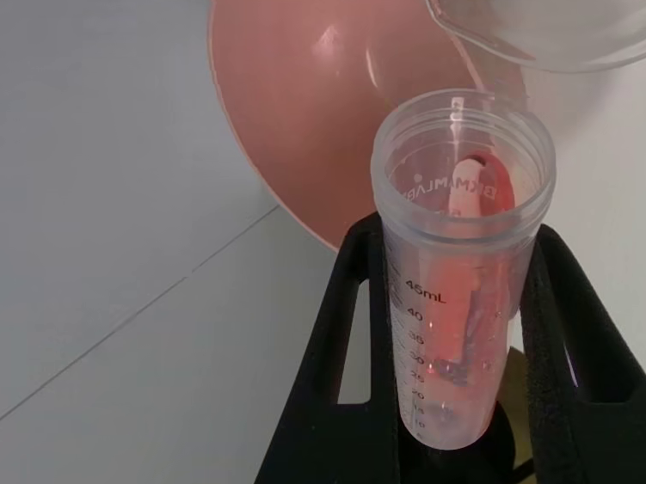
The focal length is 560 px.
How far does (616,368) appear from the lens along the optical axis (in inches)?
3.06

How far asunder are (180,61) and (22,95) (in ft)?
0.284

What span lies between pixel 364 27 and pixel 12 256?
0.700 ft

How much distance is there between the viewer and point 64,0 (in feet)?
0.881

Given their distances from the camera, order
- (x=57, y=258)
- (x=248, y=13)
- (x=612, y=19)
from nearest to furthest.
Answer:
(x=612, y=19) < (x=248, y=13) < (x=57, y=258)

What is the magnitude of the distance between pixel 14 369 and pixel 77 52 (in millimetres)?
180

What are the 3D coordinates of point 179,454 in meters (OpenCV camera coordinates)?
(-0.119, 0.180, 0.488)

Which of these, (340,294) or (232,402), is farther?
(232,402)

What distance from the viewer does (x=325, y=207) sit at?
0.294m

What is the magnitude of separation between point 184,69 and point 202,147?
0.179 ft

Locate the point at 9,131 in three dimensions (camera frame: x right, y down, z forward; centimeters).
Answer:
(-14.2, -5.1, 27.8)

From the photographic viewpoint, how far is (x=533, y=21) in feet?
0.747

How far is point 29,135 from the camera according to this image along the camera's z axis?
28.6cm

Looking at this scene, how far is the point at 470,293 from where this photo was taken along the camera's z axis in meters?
0.108

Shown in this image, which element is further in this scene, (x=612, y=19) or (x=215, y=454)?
(x=215, y=454)

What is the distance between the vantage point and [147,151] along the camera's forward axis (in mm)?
343

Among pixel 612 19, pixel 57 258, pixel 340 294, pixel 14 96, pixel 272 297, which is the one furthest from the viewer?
pixel 272 297

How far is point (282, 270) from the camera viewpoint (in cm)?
50.9

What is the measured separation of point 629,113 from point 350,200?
0.140 m

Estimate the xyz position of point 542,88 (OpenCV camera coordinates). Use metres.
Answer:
(0.099, -0.070, 0.239)

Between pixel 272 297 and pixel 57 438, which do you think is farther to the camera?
pixel 272 297

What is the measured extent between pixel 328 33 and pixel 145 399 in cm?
30.0

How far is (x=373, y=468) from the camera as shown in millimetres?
69
